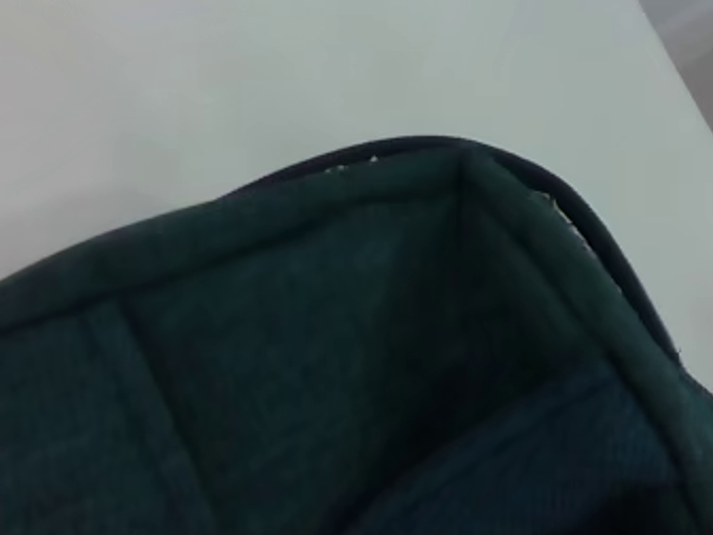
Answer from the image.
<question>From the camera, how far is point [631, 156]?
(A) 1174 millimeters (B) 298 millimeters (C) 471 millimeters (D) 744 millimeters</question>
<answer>D</answer>
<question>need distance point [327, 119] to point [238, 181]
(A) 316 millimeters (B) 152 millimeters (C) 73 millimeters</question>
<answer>C</answer>
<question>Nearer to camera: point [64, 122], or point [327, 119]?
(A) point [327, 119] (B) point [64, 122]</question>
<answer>B</answer>
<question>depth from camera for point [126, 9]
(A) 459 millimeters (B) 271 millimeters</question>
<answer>A</answer>
